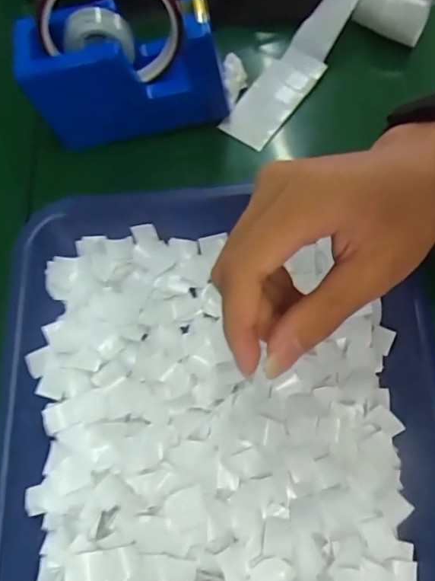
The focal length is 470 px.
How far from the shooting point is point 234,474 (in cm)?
26.0

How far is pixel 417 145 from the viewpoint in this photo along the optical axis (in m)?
0.222

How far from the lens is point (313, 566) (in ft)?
0.786

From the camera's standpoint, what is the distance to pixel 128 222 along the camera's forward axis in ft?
1.051

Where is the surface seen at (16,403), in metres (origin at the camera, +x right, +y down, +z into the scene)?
(-0.116, 0.065, 0.274)

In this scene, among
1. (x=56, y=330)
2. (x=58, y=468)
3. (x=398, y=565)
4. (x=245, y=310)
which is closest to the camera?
(x=245, y=310)

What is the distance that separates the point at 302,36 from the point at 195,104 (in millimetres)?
110

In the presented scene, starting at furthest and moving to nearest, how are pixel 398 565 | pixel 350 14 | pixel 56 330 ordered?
pixel 350 14, pixel 56 330, pixel 398 565

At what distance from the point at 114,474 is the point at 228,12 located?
402 mm

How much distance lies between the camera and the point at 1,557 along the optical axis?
0.819 feet

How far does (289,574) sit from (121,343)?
0.164 meters

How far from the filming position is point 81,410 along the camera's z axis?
0.285 meters

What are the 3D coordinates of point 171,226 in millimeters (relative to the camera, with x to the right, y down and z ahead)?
(-31, -43, 322)

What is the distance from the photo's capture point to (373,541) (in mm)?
250

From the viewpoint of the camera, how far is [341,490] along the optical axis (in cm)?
25.6

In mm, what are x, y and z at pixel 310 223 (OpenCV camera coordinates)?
(35, -25, 174)

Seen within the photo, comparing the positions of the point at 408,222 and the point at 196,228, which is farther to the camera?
the point at 196,228

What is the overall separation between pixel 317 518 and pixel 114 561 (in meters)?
0.112

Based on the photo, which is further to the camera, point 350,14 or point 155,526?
point 350,14

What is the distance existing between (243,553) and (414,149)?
22.2cm

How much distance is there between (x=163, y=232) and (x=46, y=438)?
148 millimetres

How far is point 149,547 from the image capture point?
250 millimetres

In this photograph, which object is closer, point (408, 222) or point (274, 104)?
point (408, 222)
